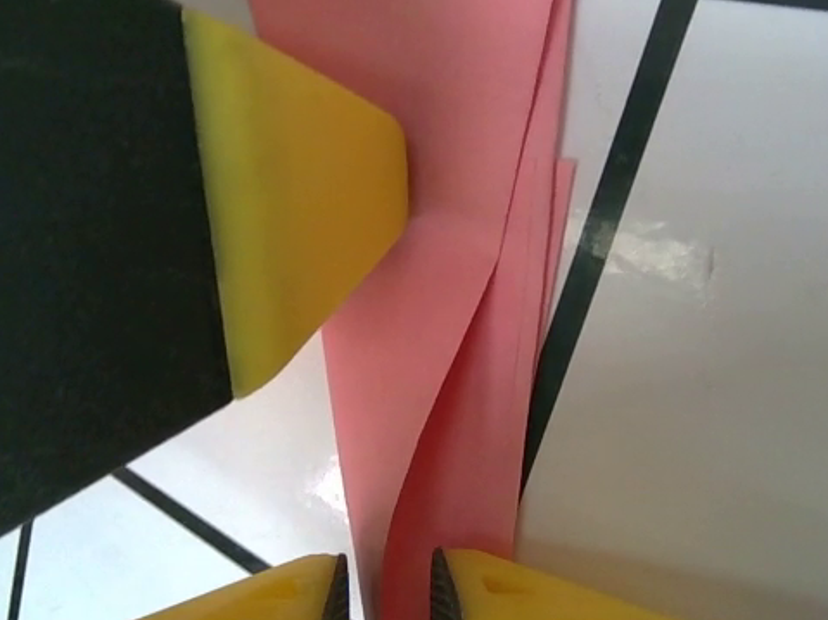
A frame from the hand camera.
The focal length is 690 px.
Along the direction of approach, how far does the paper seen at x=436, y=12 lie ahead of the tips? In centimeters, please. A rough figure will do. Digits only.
3
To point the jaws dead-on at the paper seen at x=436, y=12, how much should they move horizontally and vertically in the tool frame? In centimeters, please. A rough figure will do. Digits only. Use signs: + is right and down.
[1, -7]
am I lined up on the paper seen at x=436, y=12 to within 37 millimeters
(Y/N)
N.
